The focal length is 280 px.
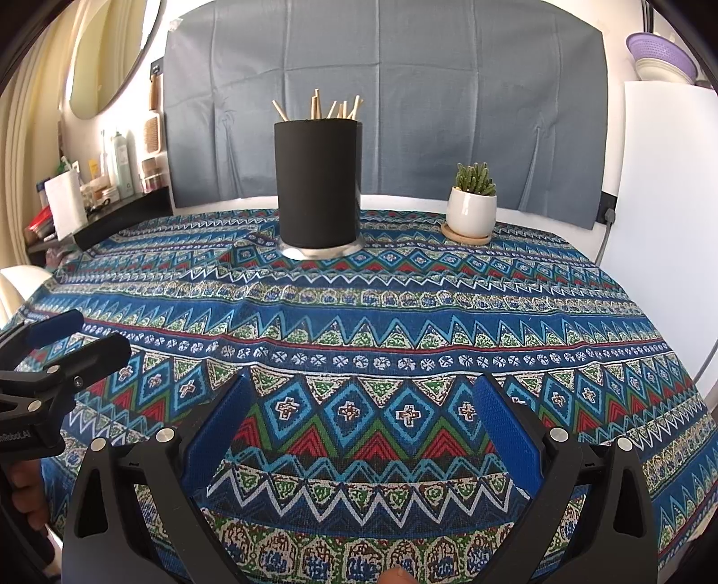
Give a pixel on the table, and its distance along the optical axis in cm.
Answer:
[404, 318], 22.7 cm

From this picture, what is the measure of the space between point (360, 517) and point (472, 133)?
634 millimetres

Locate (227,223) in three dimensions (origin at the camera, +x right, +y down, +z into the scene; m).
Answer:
(-0.240, -0.140, 0.458)

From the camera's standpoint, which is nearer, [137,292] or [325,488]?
[325,488]

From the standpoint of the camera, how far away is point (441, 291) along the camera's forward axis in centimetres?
26.0

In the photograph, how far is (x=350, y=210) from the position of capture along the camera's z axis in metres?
0.314

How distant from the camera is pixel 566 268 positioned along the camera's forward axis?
0.329m

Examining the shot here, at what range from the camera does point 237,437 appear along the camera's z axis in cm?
13.0

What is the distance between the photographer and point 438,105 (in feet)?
1.481

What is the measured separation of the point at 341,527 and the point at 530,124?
71.2cm

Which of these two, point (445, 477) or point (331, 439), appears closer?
point (445, 477)

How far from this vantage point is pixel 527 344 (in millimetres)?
196

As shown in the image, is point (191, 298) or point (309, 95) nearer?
point (191, 298)

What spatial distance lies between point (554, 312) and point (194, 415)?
0.301 meters

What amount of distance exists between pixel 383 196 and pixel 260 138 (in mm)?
317

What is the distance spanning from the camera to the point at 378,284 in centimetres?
27.0

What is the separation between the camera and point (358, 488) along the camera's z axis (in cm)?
11.1

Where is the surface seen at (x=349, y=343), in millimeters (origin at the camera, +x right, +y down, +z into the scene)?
(-6, 32, 201)
